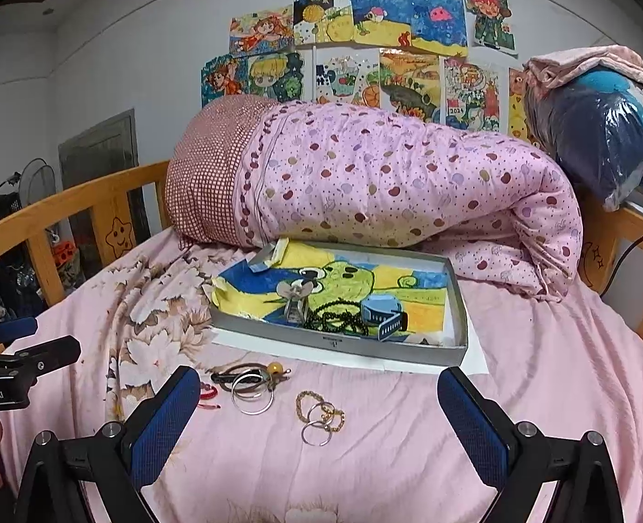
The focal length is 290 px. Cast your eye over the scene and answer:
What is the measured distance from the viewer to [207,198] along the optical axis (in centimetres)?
56.7

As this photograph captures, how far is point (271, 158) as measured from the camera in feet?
1.811

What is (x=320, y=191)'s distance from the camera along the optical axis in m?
0.494

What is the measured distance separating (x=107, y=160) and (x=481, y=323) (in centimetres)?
195.4

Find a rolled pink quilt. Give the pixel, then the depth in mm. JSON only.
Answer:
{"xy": [370, 178], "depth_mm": 476}

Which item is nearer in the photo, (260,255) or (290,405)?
(290,405)

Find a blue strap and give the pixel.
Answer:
(382, 319)

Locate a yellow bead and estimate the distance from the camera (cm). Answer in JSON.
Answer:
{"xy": [273, 369], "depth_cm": 29.5}

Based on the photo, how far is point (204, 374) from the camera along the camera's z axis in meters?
0.302

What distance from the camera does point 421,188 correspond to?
1.430 ft

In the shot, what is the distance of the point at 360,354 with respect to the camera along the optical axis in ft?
1.103

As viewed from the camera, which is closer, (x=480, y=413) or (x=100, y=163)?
(x=480, y=413)

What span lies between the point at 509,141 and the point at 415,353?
0.440m

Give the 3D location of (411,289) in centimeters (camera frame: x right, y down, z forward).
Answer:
(15.3, 4.6, 46.4)

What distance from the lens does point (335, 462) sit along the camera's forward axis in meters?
0.205

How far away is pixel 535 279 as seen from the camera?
40.7 centimetres

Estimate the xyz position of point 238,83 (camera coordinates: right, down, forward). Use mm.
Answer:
(-371, -824, 1079)

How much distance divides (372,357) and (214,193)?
450 millimetres

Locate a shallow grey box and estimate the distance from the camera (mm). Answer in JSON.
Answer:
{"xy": [338, 343], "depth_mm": 333}

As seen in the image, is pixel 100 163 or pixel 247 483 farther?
pixel 100 163

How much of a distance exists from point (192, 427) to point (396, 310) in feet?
0.869

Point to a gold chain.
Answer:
(319, 419)
